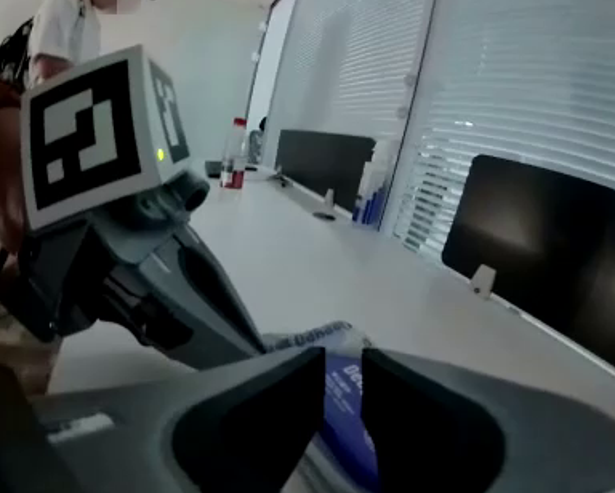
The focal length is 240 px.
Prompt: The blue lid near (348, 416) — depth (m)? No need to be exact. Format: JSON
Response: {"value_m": 0.15}

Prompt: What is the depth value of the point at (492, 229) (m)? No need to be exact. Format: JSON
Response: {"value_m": 0.35}

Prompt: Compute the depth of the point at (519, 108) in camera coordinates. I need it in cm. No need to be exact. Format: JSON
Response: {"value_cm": 30}

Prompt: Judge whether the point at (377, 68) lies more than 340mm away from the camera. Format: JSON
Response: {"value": true}

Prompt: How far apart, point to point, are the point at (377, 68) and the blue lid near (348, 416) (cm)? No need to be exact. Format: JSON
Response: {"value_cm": 83}

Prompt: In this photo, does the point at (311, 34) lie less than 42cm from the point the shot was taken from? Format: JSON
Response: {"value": false}

